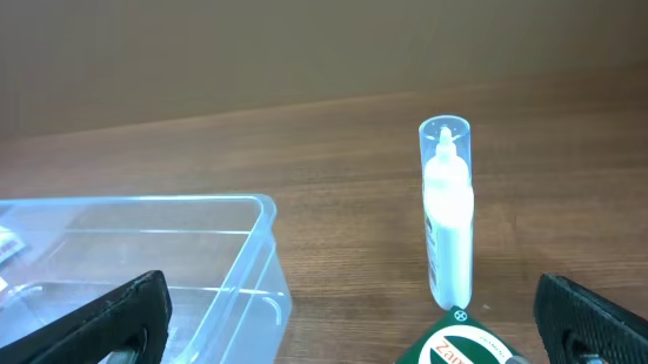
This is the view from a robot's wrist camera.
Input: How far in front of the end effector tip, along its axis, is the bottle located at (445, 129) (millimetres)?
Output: 128 millimetres.
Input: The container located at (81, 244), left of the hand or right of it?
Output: Left.
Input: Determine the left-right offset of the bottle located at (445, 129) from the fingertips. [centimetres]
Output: Right 4.6 centimetres.
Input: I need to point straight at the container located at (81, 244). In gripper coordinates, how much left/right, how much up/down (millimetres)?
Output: Left 240 millimetres and down 135 millimetres.
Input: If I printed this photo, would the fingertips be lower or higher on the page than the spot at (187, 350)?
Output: Higher.
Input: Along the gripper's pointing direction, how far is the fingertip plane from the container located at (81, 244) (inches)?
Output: 7.3 inches.
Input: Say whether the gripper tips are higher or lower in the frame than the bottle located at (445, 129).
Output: Lower.
